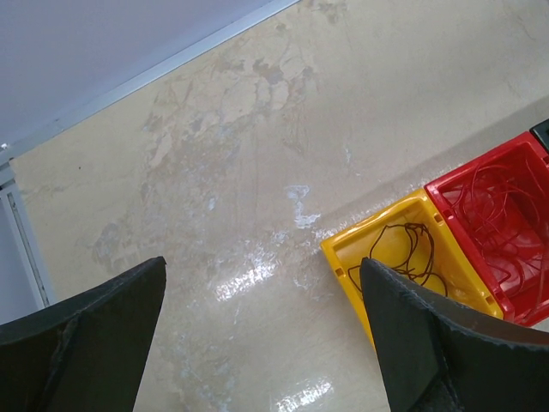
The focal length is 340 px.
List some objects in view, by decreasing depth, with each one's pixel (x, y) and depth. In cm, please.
1. yellow plastic bin: [344, 251], 40.5 cm
2. red plastic bin: [495, 205], 39.5 cm
3. black cable: [413, 231], 38.7 cm

